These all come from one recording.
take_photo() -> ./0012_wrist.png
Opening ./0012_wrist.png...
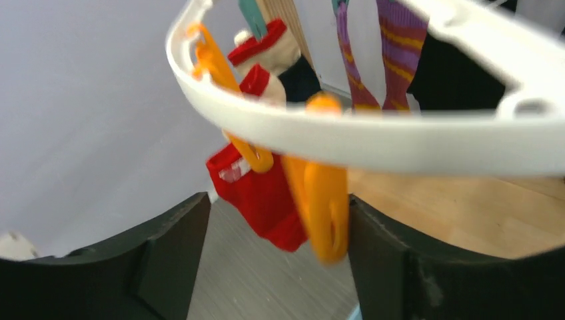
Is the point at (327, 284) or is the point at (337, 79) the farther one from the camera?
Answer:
point at (337, 79)
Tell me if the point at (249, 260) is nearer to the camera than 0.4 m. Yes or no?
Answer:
no
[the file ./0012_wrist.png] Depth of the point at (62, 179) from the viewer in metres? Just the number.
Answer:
0.54
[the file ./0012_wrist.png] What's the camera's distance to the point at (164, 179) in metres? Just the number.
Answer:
0.70
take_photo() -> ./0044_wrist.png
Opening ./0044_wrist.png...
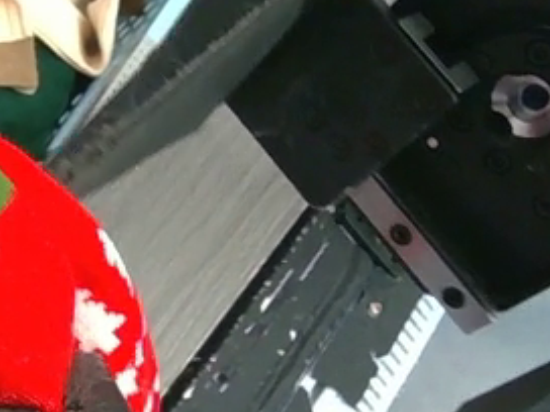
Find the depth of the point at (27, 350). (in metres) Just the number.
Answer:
0.11
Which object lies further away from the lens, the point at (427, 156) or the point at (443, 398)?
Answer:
point at (443, 398)
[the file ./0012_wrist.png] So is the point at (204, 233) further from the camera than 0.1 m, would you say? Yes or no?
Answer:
yes
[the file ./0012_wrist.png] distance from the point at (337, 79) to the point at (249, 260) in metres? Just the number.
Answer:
0.52
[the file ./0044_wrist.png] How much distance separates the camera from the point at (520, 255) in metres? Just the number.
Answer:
0.22
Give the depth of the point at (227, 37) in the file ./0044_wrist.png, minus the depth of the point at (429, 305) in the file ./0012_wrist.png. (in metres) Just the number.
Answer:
0.11
